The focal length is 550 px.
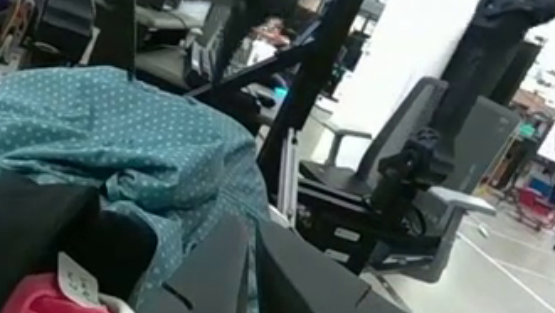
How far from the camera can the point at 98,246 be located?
324mm

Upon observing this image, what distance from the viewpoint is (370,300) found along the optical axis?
0.073 meters

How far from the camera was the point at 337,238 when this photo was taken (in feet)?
3.194

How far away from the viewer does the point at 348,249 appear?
99.6 cm

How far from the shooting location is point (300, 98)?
2.808 feet

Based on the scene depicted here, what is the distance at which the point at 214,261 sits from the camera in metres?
0.083

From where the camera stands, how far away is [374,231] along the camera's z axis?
98.6 cm

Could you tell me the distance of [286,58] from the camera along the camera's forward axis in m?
0.851

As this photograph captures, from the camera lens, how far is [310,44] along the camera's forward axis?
0.835m
